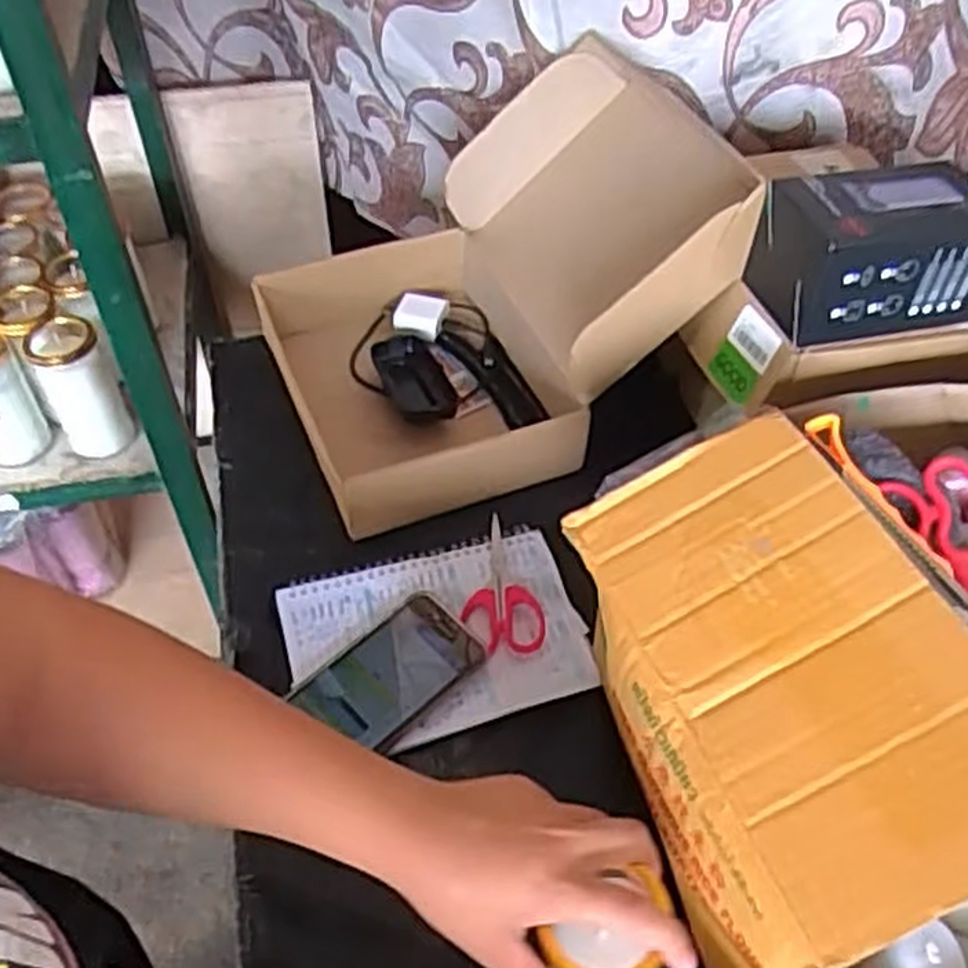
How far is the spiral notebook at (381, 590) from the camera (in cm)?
69.2
